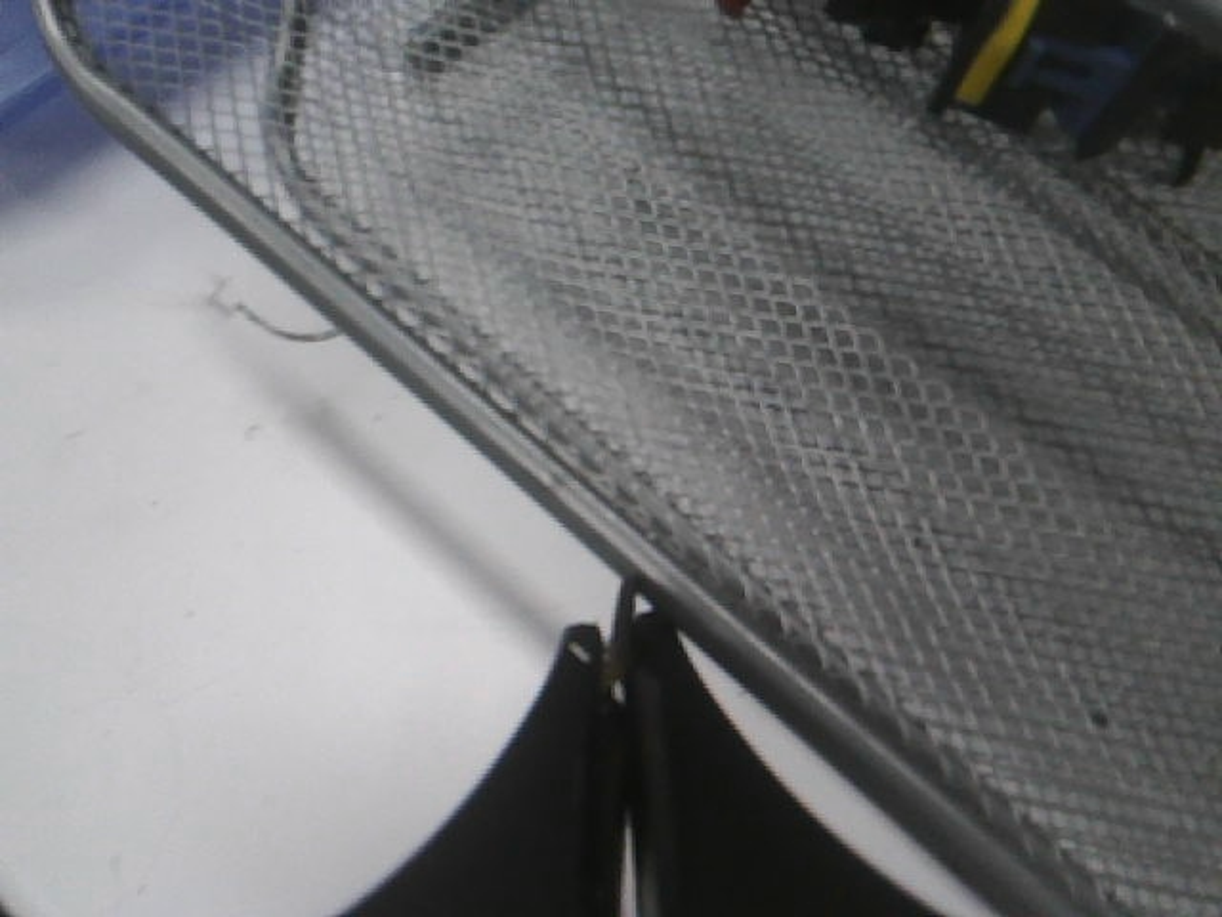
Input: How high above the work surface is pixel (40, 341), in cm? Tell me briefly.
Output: It's 0.0 centimeters up.
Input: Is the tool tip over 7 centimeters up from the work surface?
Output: Yes.
